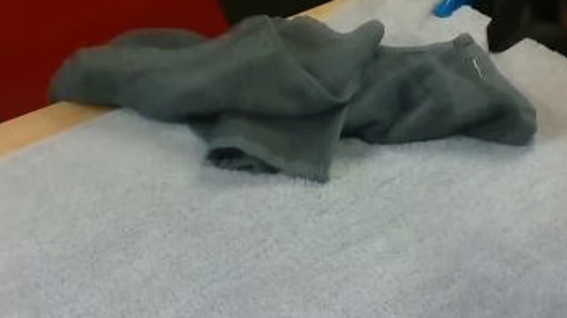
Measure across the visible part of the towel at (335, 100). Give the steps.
Physical size ≈ 33.8 cm
Edge pixels: (52, 87), (532, 110)
Size in pixels = √((532 - 52)² + (110 - 87)²) = 481 px
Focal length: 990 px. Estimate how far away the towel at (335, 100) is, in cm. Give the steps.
Distance from the camera = focal length × physical size / size in pixels = 990 × 33.8 / 481 = 69.6 cm
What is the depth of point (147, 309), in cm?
54.5
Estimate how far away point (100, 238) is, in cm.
58.5
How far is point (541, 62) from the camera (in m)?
0.772
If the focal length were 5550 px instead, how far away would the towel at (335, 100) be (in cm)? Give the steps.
Distance from the camera = focal length × physical size / size in pixels = 5550 × 33.8 / 481 = 390.0 cm
